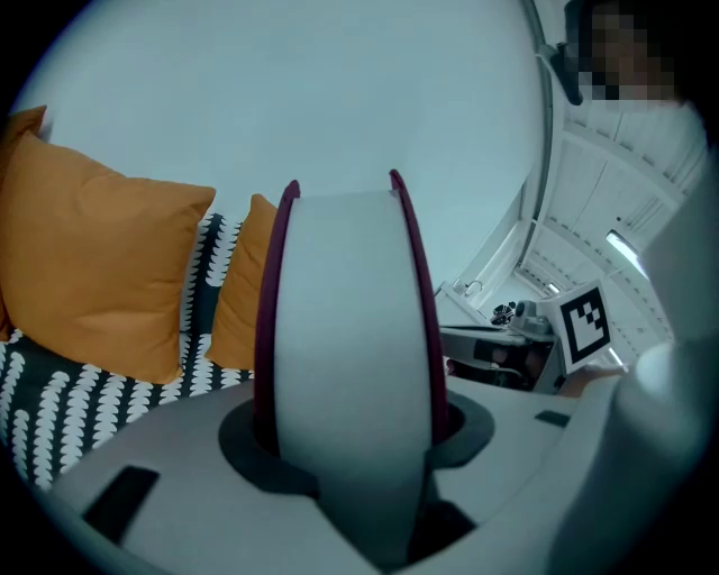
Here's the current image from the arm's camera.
From this vantage point, how far off is pixel (337, 200)? Reply in plain English.
=> Pixel (337, 200) has a depth from the camera of 8.6 centimeters.
Need to know how much deeper pixel (492, 286) is than pixel (264, 213). Reply in plain English.
=> The distance from the camera to pixel (492, 286) minus the distance to pixel (264, 213) comes out to 327.5 centimeters.
Relative to the camera, is pixel (470, 216) farther off than pixel (217, 338)? (Y/N)
=> Y
From the camera, how far is pixel (309, 262)? Reply in plain English.
=> Pixel (309, 262) is at a depth of 7.5 centimeters.
